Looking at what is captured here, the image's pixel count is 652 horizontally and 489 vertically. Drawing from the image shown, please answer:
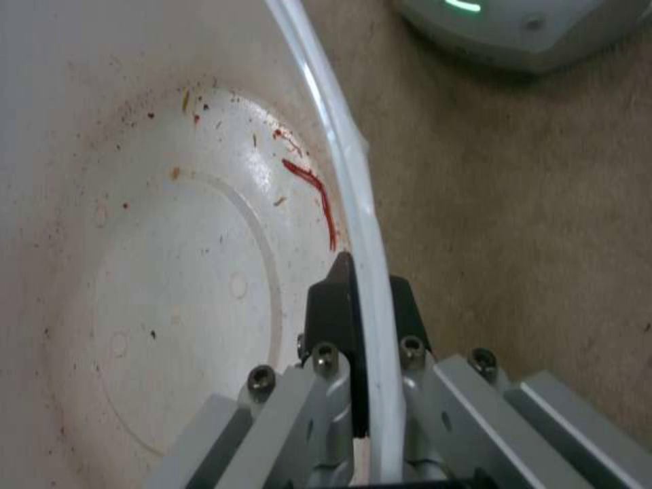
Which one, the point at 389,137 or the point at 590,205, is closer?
the point at 590,205

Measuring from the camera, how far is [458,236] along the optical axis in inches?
27.30

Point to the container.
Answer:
[170, 272]

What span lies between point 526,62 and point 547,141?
0.426ft

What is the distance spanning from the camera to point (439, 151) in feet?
2.330

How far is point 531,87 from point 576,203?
188 millimetres

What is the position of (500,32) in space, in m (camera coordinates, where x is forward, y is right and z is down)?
(0.536, 0.284, -0.261)

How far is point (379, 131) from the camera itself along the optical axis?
2.484ft

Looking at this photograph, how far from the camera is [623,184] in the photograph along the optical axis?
0.587 meters

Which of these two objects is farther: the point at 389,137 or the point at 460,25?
the point at 389,137

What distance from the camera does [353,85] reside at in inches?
30.66

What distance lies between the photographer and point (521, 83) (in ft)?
2.132

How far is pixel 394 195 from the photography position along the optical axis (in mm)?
746

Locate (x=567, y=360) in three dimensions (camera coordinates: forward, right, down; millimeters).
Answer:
(618, 452, 162)

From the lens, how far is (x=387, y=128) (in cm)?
75.1

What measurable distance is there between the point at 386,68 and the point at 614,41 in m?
0.407

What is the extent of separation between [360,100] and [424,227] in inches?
10.46
